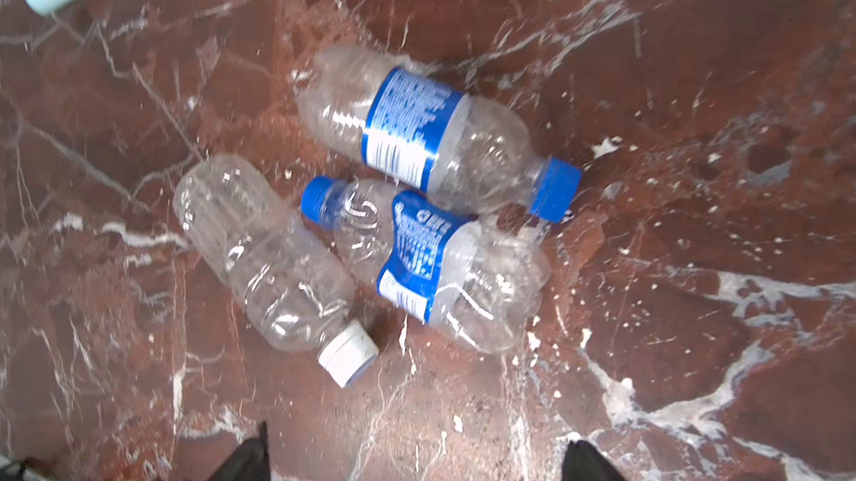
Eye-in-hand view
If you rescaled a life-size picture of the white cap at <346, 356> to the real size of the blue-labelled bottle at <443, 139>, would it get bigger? yes
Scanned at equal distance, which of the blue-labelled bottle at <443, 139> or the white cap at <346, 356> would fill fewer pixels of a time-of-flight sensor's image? the white cap
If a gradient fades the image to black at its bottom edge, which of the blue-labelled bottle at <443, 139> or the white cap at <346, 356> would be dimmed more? the white cap
